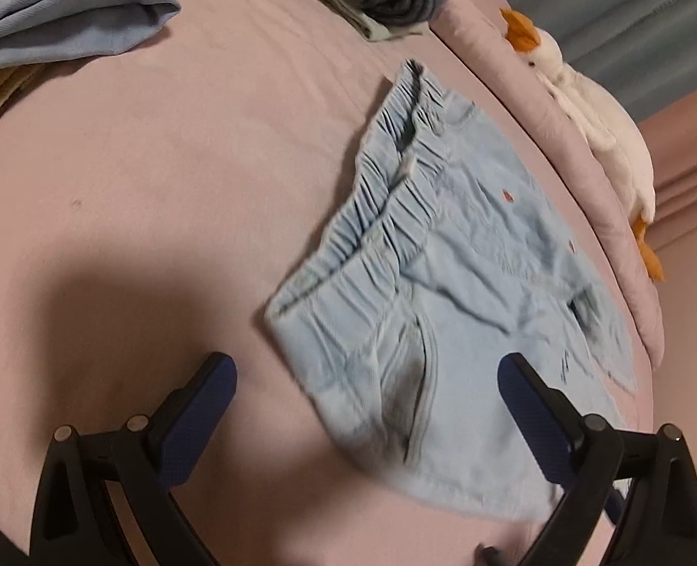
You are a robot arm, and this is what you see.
Camera-to-spot at pixel (x=387, y=445) range?
A) 13.8 centimeters
B) 7.4 centimeters

A

From the camera's point of view, is the spot at pixel (x=197, y=183) more than 30 centimeters away?
A) No
B) Yes

A

Is the spot at pixel (x=342, y=111) nearer to the camera than the spot at pixel (x=628, y=384), or the other way round?
A) the spot at pixel (x=628, y=384)
B) the spot at pixel (x=342, y=111)

B

What depth would a depth sensor at the camera report for the spot at pixel (x=625, y=389)?
A) 21.7 centimeters
B) 42.7 centimeters

B

